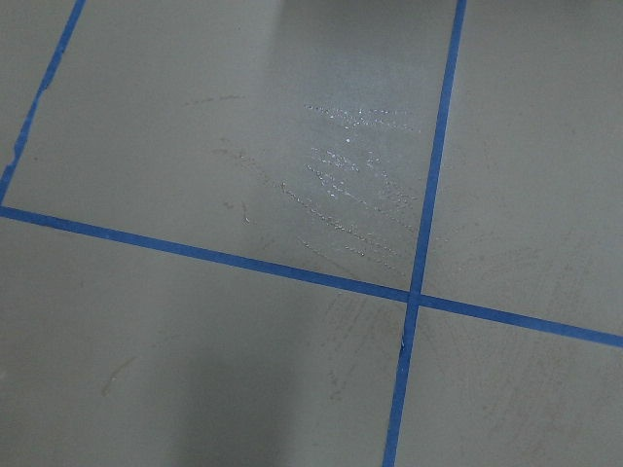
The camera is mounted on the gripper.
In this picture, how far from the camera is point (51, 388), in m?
0.385
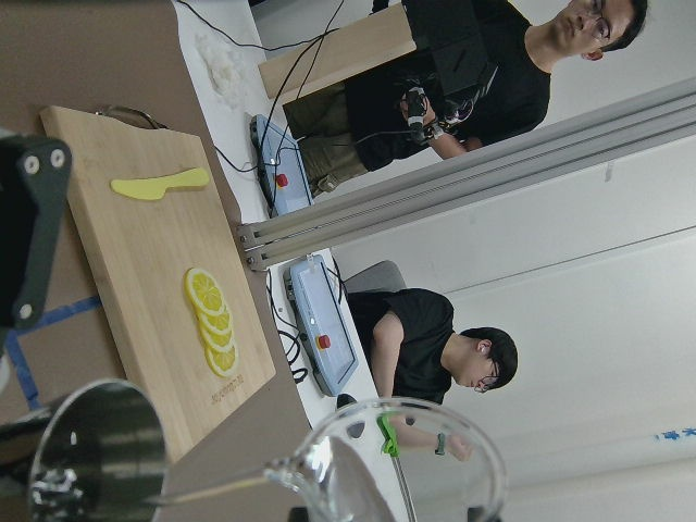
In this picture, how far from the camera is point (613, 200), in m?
2.354
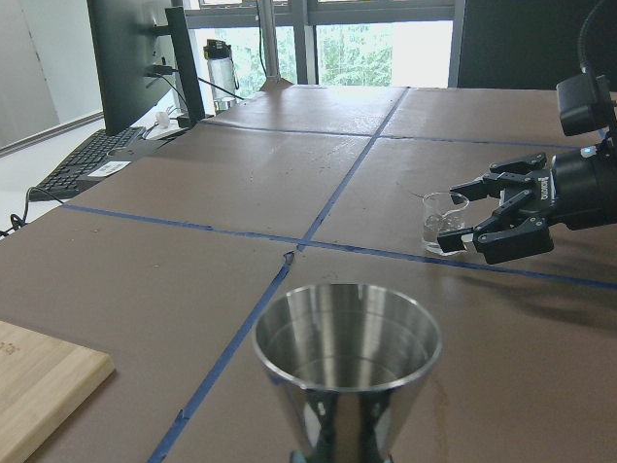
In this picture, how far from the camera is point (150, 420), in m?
0.345
